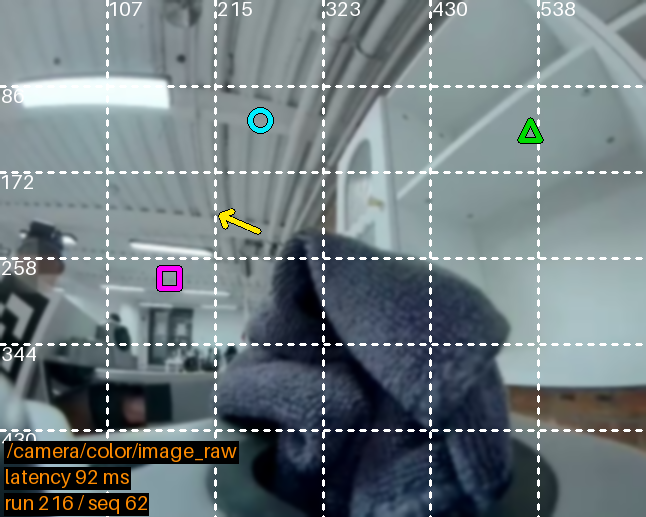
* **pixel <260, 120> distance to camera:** 1.59m
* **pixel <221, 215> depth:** 3.11m
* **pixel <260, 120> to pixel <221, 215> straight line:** 1.78m
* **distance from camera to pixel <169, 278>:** 3.59m
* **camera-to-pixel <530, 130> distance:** 0.23m
